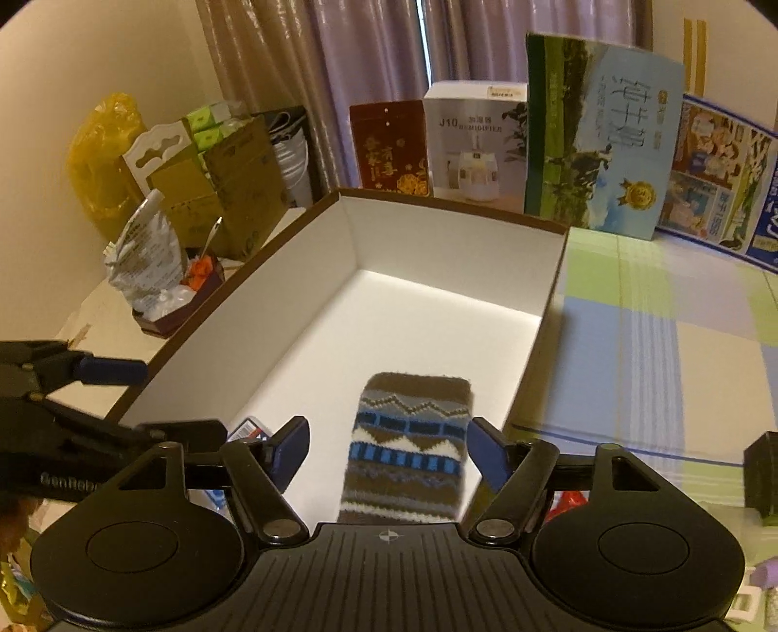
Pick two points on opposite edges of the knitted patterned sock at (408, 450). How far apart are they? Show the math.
Actual size ~ 8.7 cm
Edge pixels: (350, 444), (464, 457)
Size in the image = sqrt((464 - 350)**2 + (457 - 444)**2) = 115 px
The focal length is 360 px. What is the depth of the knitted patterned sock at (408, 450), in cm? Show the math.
Distance from the camera = focal length * actual size / size in the image = 360 * 8.7 / 115 = 27.2 cm
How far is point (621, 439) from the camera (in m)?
0.259
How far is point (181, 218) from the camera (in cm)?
95.6
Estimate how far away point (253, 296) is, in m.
0.312
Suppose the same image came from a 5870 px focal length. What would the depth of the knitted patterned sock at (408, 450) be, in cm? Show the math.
Distance from the camera = focal length * actual size / size in the image = 5870 * 8.7 / 115 = 444.1 cm
